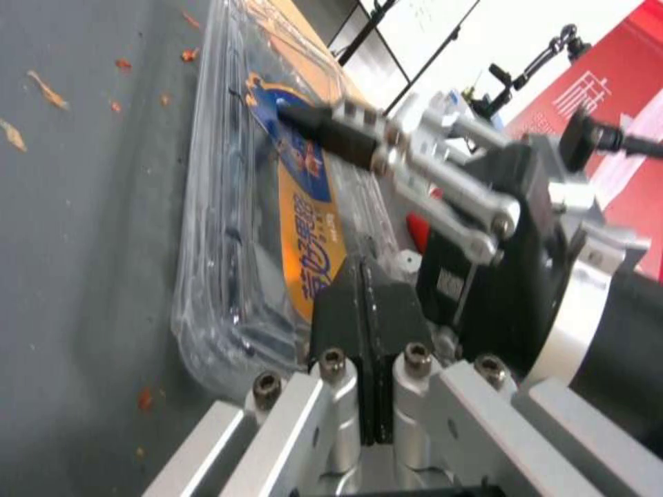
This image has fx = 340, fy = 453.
Camera-to-spot at pixel column 584, row 250 range (millimeters)? Reply in plain English. The distance from the camera to the spot at pixel column 584, row 250 is 126 mm.
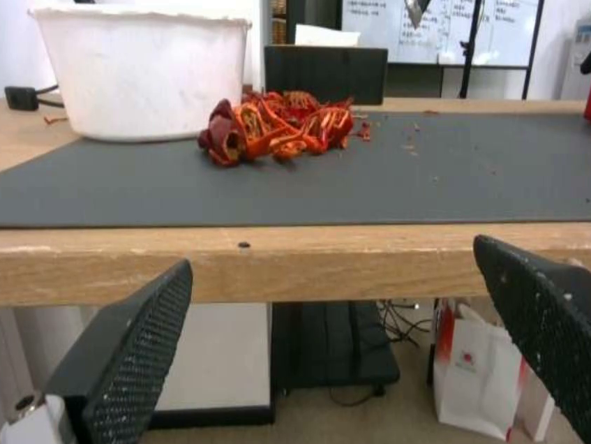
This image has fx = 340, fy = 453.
Camera-to-spot at pixel column 152, row 205 range (millimeters)? Reply in plain English. The distance from the camera to the spot at pixel column 152, row 205 is 203 mm.
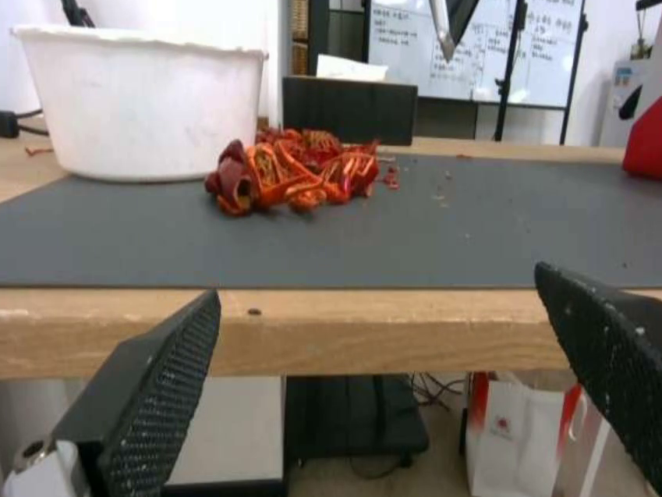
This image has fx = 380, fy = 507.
Camera-to-spot at pixel column 100, row 161 range (millimeters)? Reply in plain English. The distance from the camera to the spot at pixel column 100, row 161 is 326 mm.
